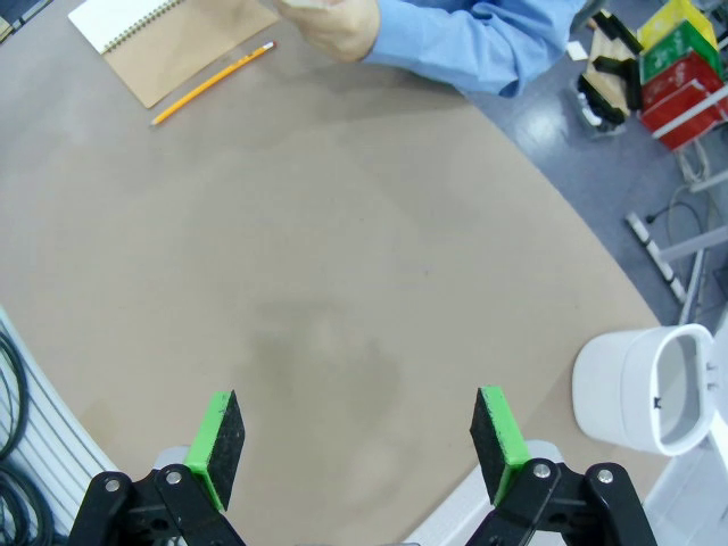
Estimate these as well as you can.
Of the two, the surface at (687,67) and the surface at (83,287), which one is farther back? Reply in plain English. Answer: It's the surface at (687,67).
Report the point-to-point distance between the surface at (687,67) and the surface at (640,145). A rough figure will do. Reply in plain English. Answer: I get 49 centimeters.
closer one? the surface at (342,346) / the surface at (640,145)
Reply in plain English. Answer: The surface at (342,346) sits closer.
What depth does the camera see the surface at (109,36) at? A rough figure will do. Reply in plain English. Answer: The surface at (109,36) sits about 42 centimeters away.
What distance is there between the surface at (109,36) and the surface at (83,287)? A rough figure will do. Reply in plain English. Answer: About 35 centimeters, straight-line.
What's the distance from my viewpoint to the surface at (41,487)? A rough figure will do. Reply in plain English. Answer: Depth: 44 centimeters.
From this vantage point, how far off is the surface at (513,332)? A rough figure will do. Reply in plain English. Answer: Roughly 44 centimeters.
